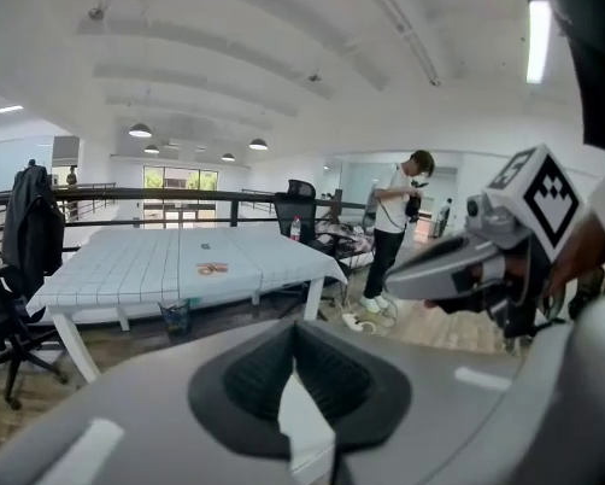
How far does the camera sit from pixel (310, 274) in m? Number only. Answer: 0.85
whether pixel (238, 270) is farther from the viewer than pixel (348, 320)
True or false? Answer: False.
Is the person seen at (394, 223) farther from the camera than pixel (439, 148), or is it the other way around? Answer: pixel (439, 148)
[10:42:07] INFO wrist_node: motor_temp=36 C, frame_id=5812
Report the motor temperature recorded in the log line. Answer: The motor temperature recorded is 36 C.
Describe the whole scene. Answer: This is a bright indoor space with white walls, a wooden-look floor and a dark railing running behind a table. Office chairs stand near the table, and a man is looking down at something dark in his hands. Gripper jaws fill the foreground, and another gripper-like device with a black-and-white marker cube is at the right.
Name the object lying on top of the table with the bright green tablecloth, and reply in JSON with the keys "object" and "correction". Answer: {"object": "a small orange-red item", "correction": "The table's covering is white with a grid of lines, not bright green."}
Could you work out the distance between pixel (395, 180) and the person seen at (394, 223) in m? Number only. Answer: 0.38
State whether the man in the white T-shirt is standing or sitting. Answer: He is standing.
